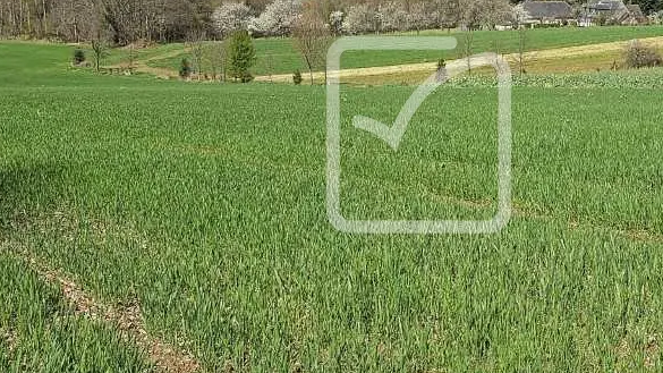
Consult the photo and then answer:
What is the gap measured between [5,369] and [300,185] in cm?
826

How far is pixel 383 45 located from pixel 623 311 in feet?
22.7

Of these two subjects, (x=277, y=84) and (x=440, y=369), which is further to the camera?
(x=277, y=84)

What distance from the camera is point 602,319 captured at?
6539 mm

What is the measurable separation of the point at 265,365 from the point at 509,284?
9.35 feet

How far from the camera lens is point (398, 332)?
644cm

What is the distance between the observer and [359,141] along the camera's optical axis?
21.3 m

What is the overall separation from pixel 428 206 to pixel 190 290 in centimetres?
501

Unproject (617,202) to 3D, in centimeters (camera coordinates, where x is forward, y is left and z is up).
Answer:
(1151, -434, -25)

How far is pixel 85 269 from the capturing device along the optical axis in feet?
27.7

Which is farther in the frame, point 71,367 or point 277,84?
point 277,84

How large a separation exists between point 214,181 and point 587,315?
28.3 ft

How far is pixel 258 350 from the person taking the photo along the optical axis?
603 centimetres

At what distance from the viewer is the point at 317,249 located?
29.2ft

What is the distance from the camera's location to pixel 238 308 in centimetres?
701

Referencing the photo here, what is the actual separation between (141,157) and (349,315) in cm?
1177

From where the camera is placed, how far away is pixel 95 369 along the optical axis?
5.63 m

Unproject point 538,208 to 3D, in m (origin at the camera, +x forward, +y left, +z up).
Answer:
(11.87, -3.22, -0.34)

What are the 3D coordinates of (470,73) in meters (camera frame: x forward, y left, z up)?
(62.97, -11.50, 9.32)

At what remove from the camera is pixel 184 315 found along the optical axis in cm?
682

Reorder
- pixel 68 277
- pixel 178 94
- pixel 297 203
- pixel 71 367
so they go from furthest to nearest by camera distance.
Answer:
pixel 178 94, pixel 297 203, pixel 68 277, pixel 71 367

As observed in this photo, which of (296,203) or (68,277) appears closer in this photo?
(68,277)

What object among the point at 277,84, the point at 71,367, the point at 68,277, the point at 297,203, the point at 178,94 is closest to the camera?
the point at 71,367
